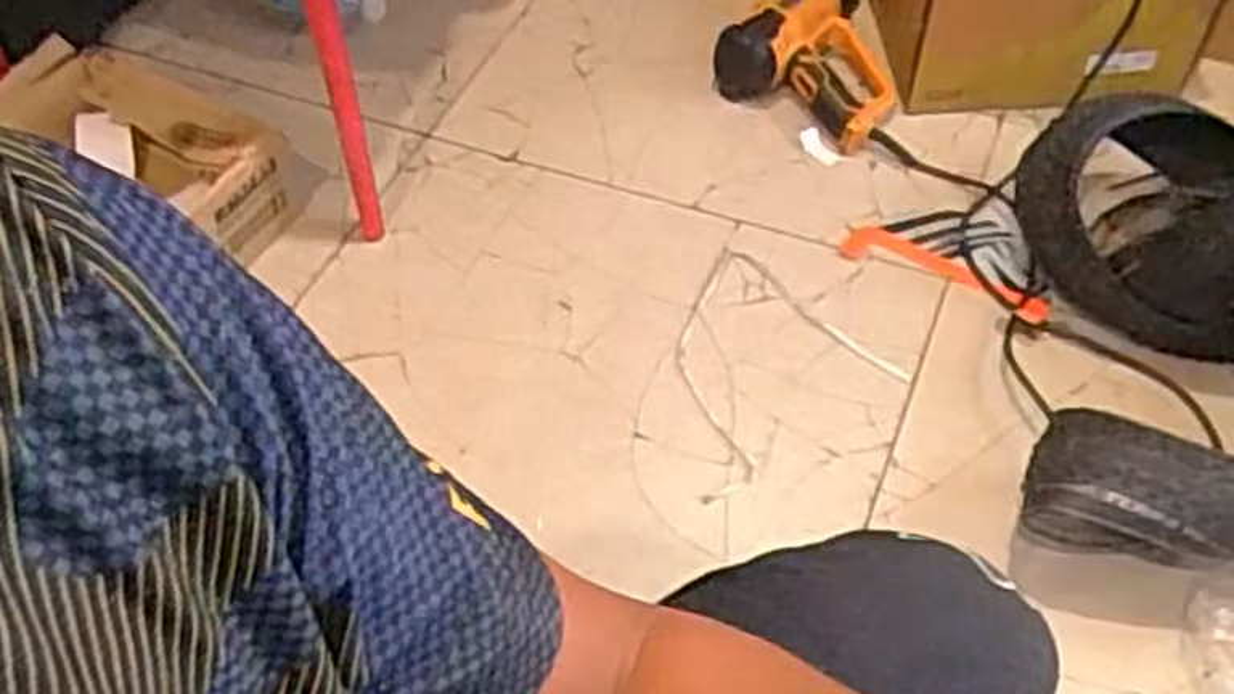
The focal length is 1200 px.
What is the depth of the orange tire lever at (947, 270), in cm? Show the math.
Edge pixels: (845, 235), (1050, 308)
Physical size ≈ 21.7 cm
Size in pixels = √((1050 − 845)² + (308 − 235)²) = 218 px
Distance = focal length × physical size ÷ size in pixels = 1200 × 21.7 ÷ 218 = 119.4 cm
